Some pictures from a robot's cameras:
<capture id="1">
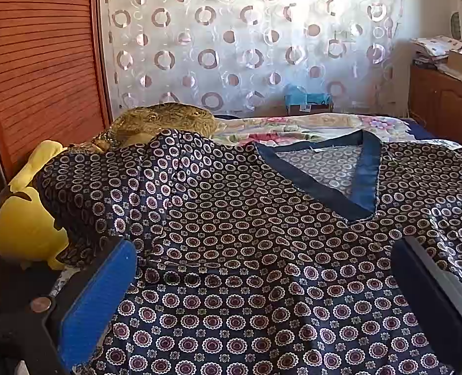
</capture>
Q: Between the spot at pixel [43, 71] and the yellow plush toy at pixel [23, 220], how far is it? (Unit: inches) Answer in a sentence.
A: It's about 21.6 in.
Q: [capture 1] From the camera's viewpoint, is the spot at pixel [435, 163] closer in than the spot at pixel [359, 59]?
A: Yep
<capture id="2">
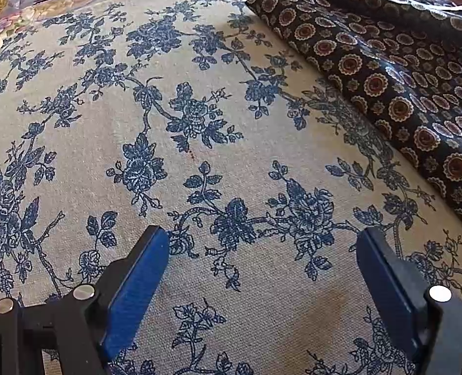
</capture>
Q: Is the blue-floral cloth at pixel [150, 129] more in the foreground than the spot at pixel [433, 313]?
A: Nope
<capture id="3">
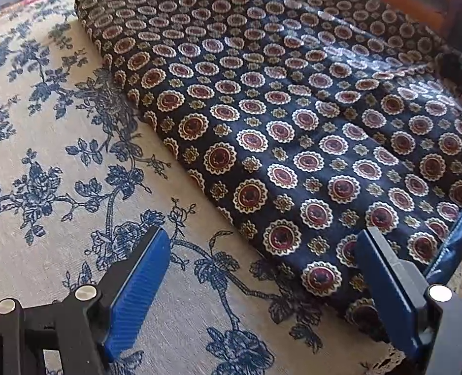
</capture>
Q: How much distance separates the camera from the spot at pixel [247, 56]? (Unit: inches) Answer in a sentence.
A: The spot at pixel [247, 56] sits about 8.1 in away.
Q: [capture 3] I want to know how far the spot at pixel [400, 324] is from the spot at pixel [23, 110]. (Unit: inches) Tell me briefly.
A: Best guess: 9.4 in.
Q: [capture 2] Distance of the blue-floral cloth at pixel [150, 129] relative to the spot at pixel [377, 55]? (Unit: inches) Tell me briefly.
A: 6.6 in
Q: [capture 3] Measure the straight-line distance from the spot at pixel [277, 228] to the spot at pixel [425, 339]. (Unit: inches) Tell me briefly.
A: Close to 3.2 in.
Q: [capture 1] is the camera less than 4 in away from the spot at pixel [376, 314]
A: Nope
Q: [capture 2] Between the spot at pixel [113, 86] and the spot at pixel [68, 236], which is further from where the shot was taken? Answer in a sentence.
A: The spot at pixel [113, 86] is further.
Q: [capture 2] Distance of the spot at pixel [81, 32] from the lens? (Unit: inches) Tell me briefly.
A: Depth: 9.5 in.
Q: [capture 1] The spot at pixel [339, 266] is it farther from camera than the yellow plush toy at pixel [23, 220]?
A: Nope
